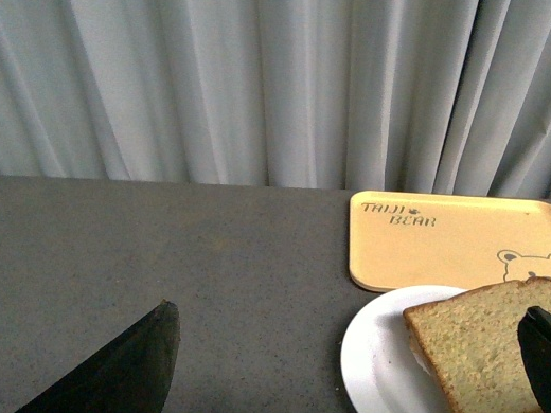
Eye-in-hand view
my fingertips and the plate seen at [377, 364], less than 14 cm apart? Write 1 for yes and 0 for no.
0
